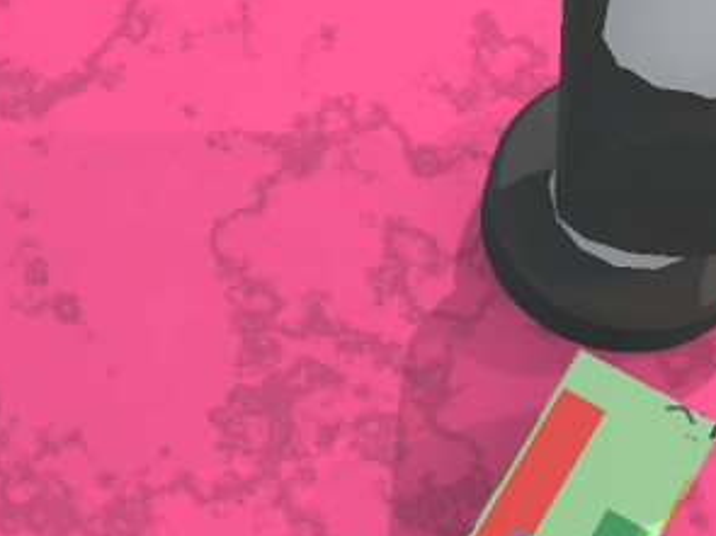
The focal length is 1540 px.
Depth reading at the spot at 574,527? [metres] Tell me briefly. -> Roughly 0.579 metres from the viewpoint.
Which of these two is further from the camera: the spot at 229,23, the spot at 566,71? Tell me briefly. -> The spot at 229,23, I'd say.
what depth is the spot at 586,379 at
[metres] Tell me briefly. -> Somewhere near 0.603 metres.
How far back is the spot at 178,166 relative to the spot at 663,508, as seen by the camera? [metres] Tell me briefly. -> Estimated 0.127 metres.
